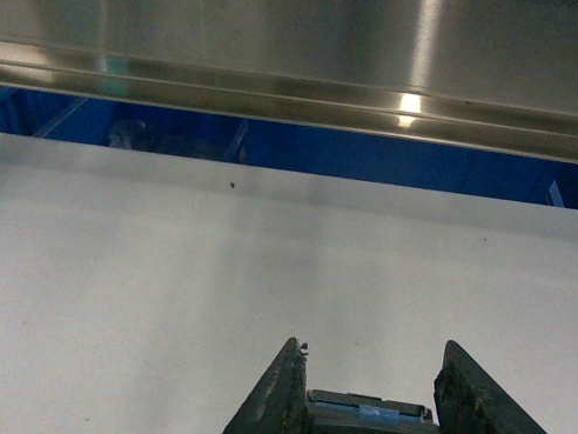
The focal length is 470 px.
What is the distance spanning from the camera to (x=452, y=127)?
12.07 inches

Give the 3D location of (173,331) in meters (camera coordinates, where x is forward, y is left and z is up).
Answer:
(0.302, 0.073, -0.073)

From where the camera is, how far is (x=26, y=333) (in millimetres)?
300

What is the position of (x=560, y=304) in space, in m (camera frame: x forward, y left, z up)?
(0.319, -0.194, -0.062)

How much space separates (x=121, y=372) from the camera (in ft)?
0.928

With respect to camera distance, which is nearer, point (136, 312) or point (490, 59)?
point (490, 59)

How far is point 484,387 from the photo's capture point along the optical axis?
0.257ft

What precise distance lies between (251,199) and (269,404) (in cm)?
31.2

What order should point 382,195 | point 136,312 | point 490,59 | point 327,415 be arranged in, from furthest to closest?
point 382,195, point 136,312, point 490,59, point 327,415

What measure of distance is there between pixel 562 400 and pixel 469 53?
216mm

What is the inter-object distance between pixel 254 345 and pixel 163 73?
18.4 cm

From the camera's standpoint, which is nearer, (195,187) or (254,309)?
(254,309)

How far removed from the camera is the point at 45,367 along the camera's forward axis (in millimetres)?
284

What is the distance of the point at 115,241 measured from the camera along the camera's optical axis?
13.81 inches

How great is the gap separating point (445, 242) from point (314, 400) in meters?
0.288

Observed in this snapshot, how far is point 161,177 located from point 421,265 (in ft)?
0.719

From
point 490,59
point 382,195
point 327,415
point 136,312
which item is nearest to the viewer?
point 327,415

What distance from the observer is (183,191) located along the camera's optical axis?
387 mm

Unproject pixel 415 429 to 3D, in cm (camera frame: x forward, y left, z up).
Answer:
(8.4, -2.4, -4.0)

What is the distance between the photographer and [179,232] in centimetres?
35.8

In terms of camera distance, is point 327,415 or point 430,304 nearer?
point 327,415

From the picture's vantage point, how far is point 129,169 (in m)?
0.403

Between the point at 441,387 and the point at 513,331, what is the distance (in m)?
0.246
